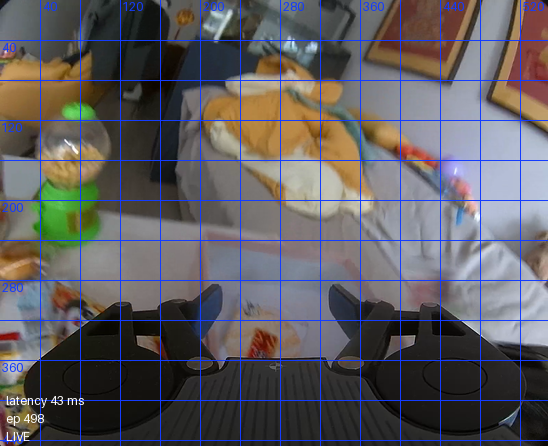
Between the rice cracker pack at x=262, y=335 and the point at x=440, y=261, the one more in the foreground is the rice cracker pack at x=262, y=335.
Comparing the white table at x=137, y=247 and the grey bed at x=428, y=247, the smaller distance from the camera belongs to the white table.
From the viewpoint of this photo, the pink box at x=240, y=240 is 263 mm away.
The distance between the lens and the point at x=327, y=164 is 793 mm.
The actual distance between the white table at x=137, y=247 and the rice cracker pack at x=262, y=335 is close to 172 mm.
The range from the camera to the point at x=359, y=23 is 1378 mm.
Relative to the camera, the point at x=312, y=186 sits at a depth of 742 mm.
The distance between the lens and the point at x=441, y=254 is 728 mm.
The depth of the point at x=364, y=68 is 1353 mm.
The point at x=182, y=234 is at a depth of 326 mm.
